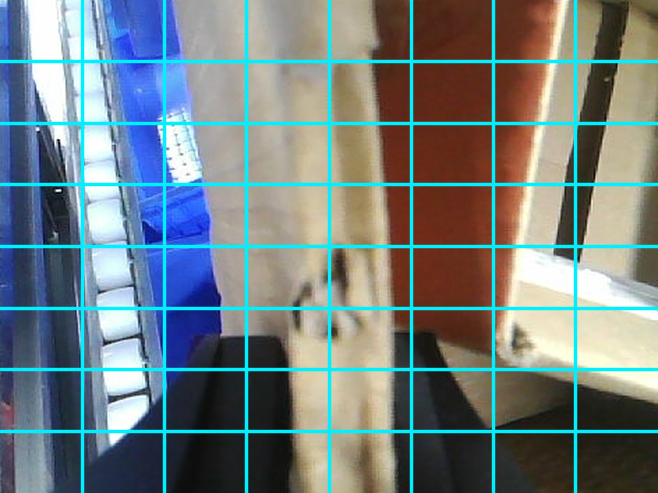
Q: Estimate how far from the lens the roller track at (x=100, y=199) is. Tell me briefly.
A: Roughly 466 mm.
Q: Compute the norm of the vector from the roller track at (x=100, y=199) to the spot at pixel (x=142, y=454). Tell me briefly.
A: About 415 mm apart.
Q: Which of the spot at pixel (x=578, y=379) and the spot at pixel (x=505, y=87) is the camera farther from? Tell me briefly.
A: I think the spot at pixel (x=578, y=379).
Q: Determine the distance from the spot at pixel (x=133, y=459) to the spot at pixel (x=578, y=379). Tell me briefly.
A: It's about 102 mm.
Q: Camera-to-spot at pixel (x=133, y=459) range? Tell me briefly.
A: Its depth is about 77 mm.
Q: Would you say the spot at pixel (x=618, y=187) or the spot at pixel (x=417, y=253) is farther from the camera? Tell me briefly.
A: Farther: the spot at pixel (x=618, y=187)
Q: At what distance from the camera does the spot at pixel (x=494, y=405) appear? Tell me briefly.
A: It's about 351 mm away.
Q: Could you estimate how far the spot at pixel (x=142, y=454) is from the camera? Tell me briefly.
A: 78 mm from the camera.
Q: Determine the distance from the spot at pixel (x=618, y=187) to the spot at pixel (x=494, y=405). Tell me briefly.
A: approx 128 mm
